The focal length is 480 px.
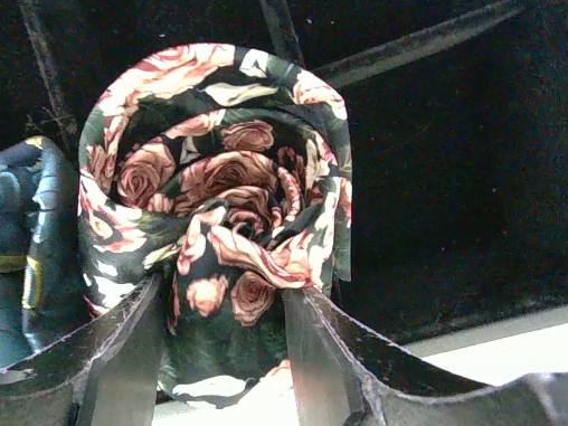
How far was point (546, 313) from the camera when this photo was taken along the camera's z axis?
0.146 metres

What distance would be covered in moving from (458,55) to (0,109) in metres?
0.200

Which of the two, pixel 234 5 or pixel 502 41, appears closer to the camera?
pixel 502 41

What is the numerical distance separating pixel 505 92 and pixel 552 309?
3.18 inches

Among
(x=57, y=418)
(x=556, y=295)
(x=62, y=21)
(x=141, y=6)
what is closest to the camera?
(x=57, y=418)

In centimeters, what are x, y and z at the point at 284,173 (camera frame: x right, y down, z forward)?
(0.0, -1.2, 15.0)

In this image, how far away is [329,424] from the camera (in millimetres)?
79

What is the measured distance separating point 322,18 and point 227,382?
0.497ft

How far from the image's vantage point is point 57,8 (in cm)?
16.9

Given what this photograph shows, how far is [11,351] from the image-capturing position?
12.3cm

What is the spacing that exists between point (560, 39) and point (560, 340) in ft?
0.282

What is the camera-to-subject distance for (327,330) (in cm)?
9.8

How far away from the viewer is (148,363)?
0.105 m

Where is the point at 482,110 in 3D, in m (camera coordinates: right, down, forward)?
(0.079, -0.041, 0.206)

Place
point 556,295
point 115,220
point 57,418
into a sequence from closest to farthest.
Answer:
point 57,418, point 115,220, point 556,295

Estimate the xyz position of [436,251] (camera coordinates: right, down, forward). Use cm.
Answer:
(6.5, 1.7, 21.7)

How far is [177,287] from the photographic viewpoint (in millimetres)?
129

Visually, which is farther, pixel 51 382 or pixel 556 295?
pixel 556 295

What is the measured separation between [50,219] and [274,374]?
78 millimetres

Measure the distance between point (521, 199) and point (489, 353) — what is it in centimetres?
7.3

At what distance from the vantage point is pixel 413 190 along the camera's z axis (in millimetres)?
215

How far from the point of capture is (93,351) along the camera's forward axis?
0.270 ft

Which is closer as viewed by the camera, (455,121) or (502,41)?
(502,41)
